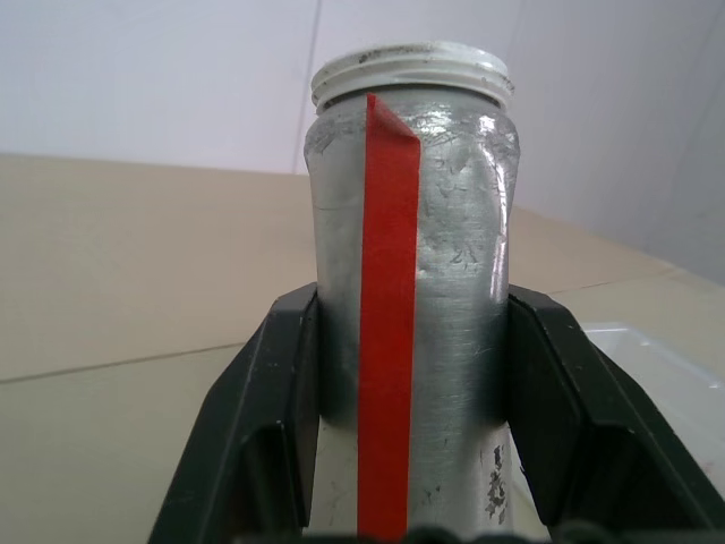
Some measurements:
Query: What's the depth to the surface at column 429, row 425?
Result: roughly 7.6 cm
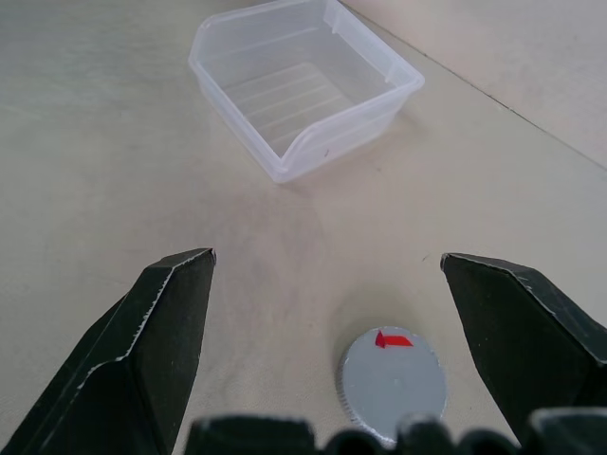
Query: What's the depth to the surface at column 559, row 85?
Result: roughly 35.6 cm
